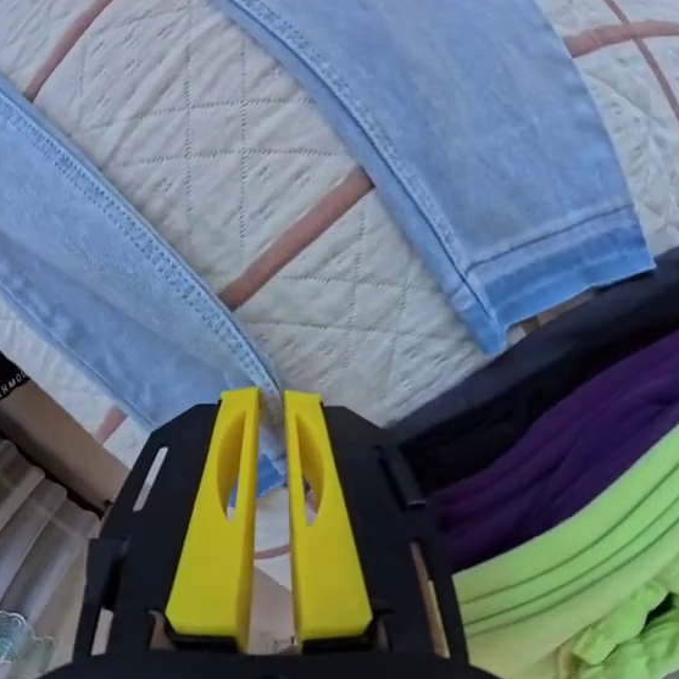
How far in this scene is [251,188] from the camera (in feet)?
0.690

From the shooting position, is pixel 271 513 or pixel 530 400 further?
pixel 271 513

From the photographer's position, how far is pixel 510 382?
0.752ft

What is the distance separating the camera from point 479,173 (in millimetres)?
204

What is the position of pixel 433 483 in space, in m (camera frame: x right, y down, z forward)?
(0.070, 0.098, 0.225)

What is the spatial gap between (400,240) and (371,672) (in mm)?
223

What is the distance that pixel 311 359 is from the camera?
24.9 centimetres

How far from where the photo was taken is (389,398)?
10.35 inches

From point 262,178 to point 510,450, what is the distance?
0.237 meters

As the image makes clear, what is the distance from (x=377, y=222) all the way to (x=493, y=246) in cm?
7.7

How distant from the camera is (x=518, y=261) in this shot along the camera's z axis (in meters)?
0.222

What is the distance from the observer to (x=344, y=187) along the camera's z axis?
21.2 centimetres

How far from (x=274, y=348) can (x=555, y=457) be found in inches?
8.13

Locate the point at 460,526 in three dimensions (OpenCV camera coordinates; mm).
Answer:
(86, 117, 198)

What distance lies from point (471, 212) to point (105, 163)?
24.8 cm

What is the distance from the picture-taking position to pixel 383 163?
0.665ft

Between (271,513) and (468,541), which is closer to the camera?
(468,541)

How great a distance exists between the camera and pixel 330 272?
230mm

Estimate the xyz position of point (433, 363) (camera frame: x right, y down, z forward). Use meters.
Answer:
(0.071, 0.016, 0.256)
